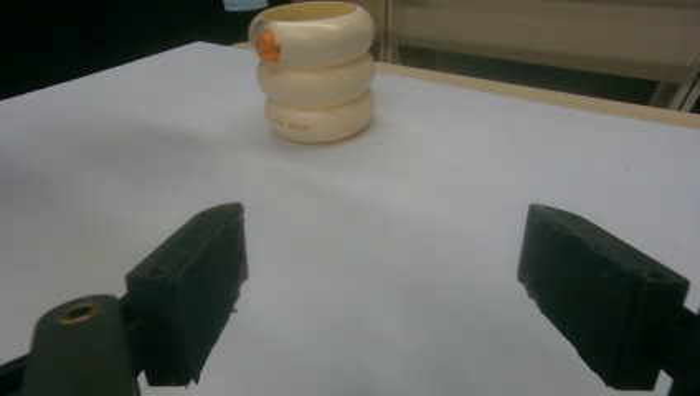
[request] Farther one, the cup near (x=314, y=75) or point (x=464, y=27)?
[reply] point (x=464, y=27)
[request] Guess how far point (x=667, y=230) is from the lens. Answer in metres. Leave out the unit.
[reply] 0.219
[request] Quick one: depth of point (x=71, y=221)? Answer in metres. Leave out the unit.
[reply] 0.246
[request] What is the depth value of point (x=510, y=353)? Answer in metres. Leave out the unit.
[reply] 0.162
[request] How far off is point (x=246, y=55) from whoever took this picture? Answer in metres. Leave out the unit.
[reply] 0.532
[request] Depth of point (x=506, y=89) from the viewer? Answer in metres. Leave out the unit.
[reply] 0.454
